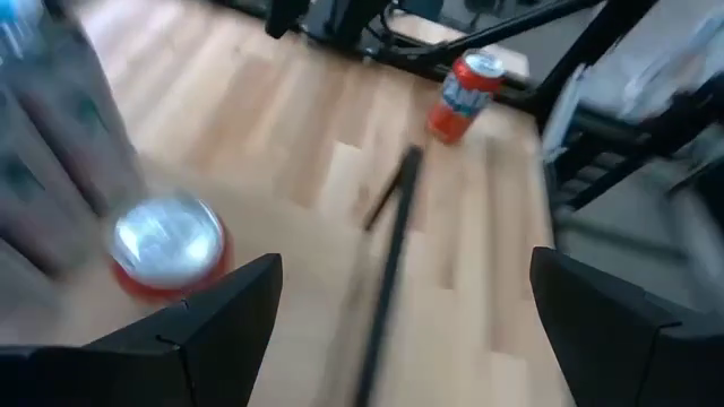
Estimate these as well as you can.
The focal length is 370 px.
> Quick one: depth of the surface at column 354, row 205? No need to be exact. Don't use digits.
Forty-five centimetres.
> Is distance camera to the surface at column 515, row 84 smaller than 30 centimetres?
No.
> Estimate the distance from the camera to the surface at column 34, row 86. No need to be exact. Don't use digits.
Twenty centimetres.
> How far off is the surface at column 422, row 360 from whoever took this picture? No need to be exact. Don't use digits.
Thirty-seven centimetres.
